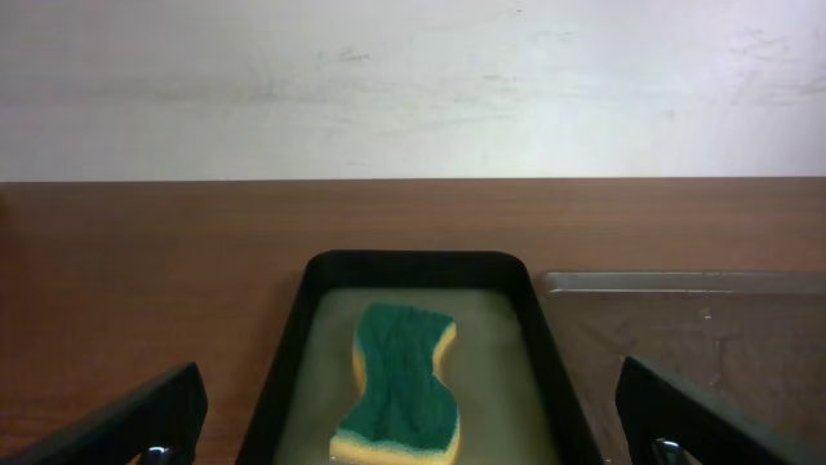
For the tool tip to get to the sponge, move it 9 mm left, 131 mm down and 91 mm forward.
